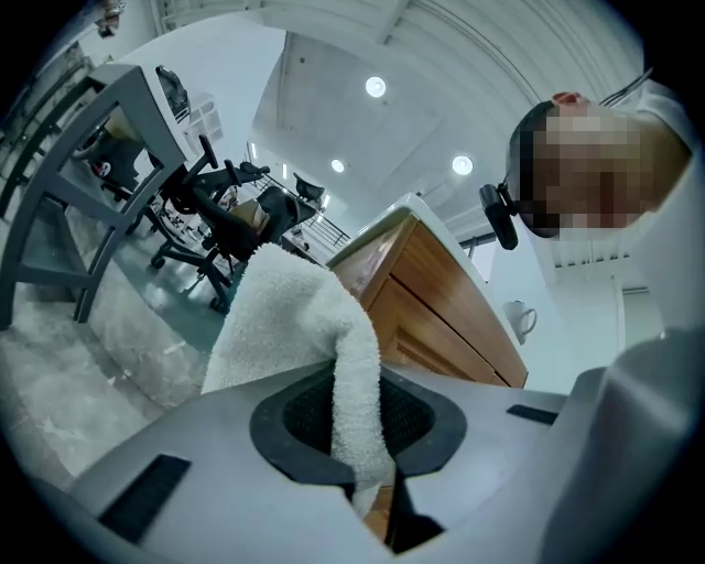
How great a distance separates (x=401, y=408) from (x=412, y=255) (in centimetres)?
14.2

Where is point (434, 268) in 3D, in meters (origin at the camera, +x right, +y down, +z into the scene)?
(0.094, -0.014, 0.182)

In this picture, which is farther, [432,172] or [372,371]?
[432,172]

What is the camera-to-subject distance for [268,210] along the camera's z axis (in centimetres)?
122.8

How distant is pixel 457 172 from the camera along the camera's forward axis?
3.64 metres

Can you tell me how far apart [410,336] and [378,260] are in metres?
0.09

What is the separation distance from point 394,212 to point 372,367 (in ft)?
0.57

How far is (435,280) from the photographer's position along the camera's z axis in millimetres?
181

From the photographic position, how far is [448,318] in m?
0.19

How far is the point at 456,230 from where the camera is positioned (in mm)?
5197

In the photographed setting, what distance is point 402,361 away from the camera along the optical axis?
159 millimetres

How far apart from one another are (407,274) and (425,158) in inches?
206.03

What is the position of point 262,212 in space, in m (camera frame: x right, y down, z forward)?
(-0.675, -0.505, 1.093)

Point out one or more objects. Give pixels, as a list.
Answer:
- cloth (292, 324)

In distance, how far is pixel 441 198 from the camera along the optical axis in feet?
15.13

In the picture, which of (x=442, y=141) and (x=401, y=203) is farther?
(x=442, y=141)

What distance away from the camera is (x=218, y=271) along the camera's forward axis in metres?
1.02

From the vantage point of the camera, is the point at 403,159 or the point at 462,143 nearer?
the point at 462,143
